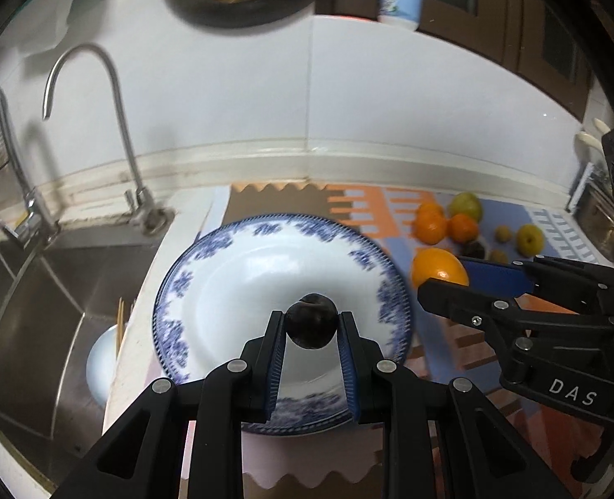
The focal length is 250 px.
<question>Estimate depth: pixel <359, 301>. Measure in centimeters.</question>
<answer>That's 20.9cm.</answer>
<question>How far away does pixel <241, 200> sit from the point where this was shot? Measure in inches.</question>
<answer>Maybe 12.6in.</answer>
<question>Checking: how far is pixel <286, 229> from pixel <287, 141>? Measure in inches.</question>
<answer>Roughly 6.0in.</answer>
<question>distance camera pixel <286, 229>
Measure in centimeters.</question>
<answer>Close to 26.9cm.</answer>
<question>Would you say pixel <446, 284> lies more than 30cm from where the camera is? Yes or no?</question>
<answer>No</answer>
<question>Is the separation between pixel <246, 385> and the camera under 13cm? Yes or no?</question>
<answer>Yes</answer>
